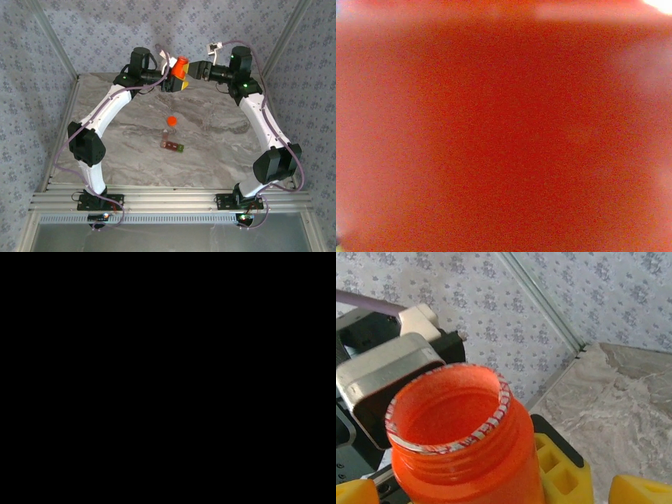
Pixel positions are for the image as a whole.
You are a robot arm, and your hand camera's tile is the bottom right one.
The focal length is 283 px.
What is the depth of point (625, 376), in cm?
65.9
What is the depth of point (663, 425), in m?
0.514
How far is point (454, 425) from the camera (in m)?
0.093
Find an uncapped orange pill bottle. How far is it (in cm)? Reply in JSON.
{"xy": [467, 477], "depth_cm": 7.3}
